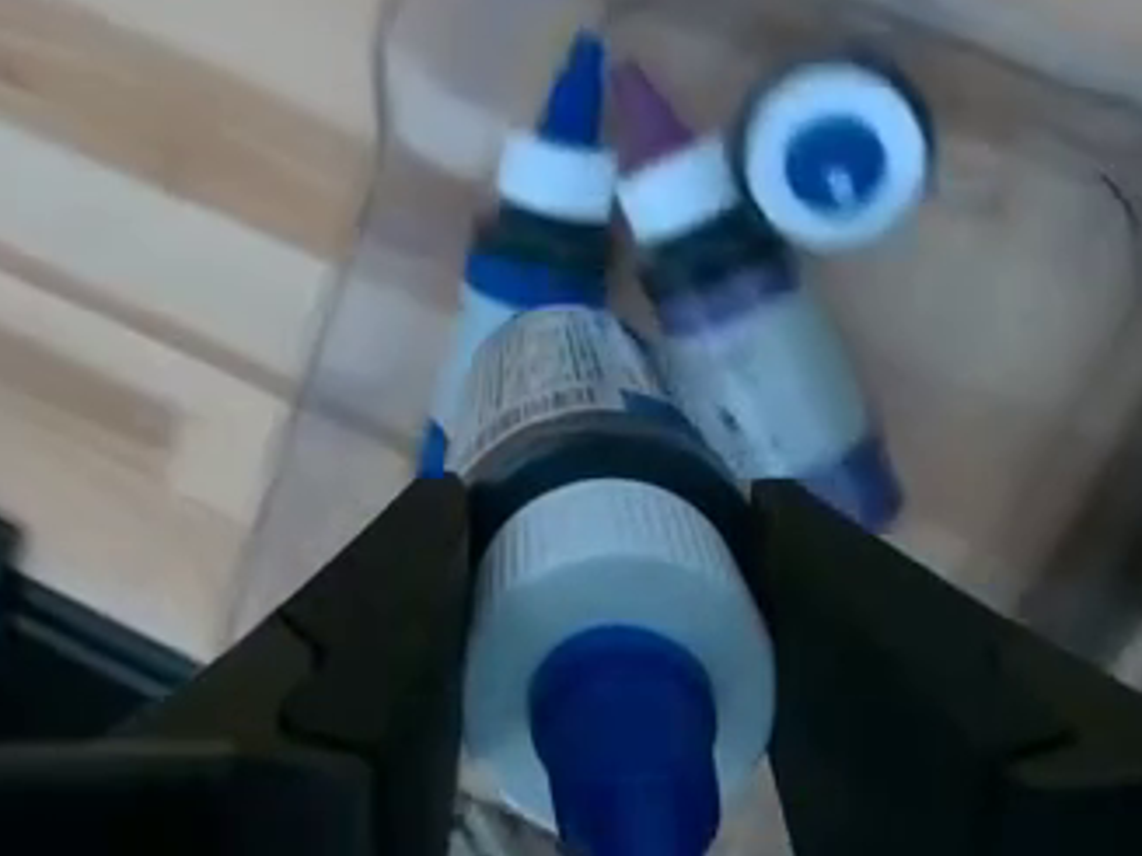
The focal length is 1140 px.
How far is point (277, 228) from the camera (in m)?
0.315
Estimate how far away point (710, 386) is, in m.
0.257
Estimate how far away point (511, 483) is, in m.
0.103
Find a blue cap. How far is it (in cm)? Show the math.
Pixel: (619, 690)
Edges: (552, 793), (716, 785)
Size in the image = sqrt((716 - 552)^2 + (793 - 785)^2) = 164 px
True size ≈ 1.1 cm
Depth = focal length * true size / size in the image = 1140 * 1.1 / 164 = 7.6 cm
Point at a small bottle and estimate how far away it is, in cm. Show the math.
Pixel: (543, 235)
Edges: (473, 247), (606, 279)
Size in the image = sqrt((606 - 473)^2 + (279 - 247)^2) = 137 px
True size ≈ 3.2 cm
Depth = focal length * true size / size in the image = 1140 * 3.2 / 137 = 26.6 cm
